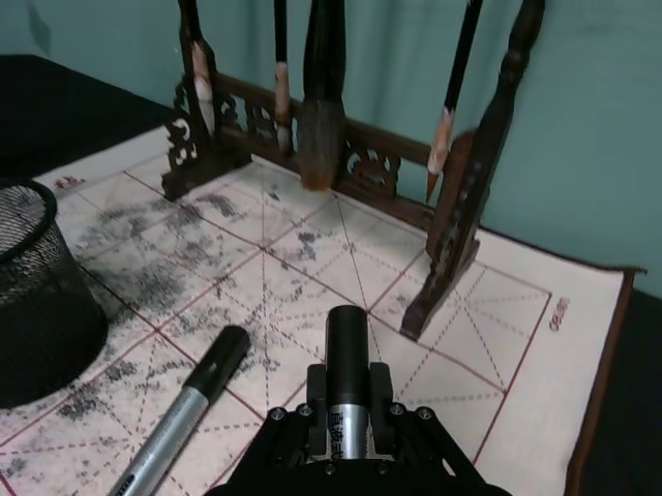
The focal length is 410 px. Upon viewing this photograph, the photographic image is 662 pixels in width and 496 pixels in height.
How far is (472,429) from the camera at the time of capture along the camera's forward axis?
0.728 ft

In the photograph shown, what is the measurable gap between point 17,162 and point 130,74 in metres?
0.198

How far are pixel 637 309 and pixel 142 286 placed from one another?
0.354 meters

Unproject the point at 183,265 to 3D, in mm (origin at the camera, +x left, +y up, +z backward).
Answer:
(113, -12, -310)

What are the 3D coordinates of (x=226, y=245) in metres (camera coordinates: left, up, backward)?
(0.085, 0.003, -0.328)

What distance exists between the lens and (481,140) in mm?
217

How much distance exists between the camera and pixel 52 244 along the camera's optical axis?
0.672 ft

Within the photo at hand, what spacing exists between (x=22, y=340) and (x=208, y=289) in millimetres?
113

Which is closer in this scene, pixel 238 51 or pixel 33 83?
pixel 238 51

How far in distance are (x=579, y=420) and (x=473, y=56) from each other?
0.256 m

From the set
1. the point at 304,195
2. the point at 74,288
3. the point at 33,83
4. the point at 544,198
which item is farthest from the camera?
the point at 33,83

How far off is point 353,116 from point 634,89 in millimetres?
218

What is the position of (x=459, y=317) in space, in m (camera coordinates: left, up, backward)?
(-0.089, -0.048, -0.281)

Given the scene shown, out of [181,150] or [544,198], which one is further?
[181,150]

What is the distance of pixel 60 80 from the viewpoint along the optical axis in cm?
55.6

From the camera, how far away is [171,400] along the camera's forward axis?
229 mm

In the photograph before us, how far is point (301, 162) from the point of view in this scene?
0.911 ft

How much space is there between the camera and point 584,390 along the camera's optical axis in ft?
0.790

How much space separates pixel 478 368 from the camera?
25.1 centimetres

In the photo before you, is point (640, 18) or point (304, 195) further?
point (304, 195)

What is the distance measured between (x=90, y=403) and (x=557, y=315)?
302 millimetres

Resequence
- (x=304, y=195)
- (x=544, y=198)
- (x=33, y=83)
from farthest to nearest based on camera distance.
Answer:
(x=33, y=83) > (x=304, y=195) > (x=544, y=198)

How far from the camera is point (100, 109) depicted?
50.4 cm
